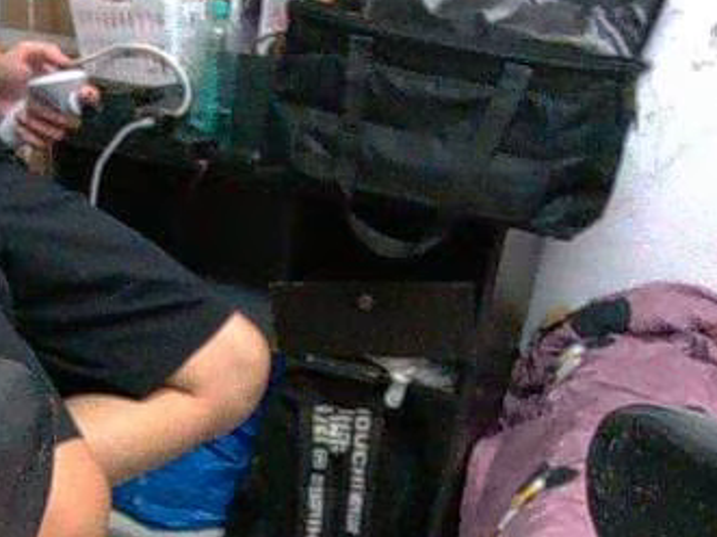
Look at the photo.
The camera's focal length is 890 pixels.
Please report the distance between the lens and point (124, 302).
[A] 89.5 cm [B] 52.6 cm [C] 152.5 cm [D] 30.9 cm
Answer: A
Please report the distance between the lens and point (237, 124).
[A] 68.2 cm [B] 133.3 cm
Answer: B
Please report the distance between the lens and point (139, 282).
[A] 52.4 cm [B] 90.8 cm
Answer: B
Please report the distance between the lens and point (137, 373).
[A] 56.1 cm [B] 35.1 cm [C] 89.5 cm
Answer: C
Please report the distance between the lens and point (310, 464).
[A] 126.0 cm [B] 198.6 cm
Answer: A
